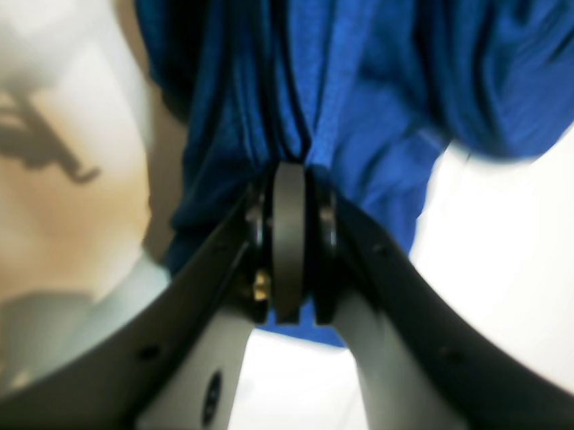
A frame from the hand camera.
Estimate how far from the lens the spot at column 111, row 166 is. Round it.
22 cm
Who is nearer to the camera, the spot at column 24, row 213 or the spot at column 141, row 328?
the spot at column 141, row 328
Which is farther away in this picture, the spot at column 356, row 241 or the spot at column 145, row 0?
the spot at column 145, row 0
Distance of the spot at column 138, row 225 from the lens? Round it.
23 cm
What's the depth to the spot at column 342, row 412? Round it.
27 cm
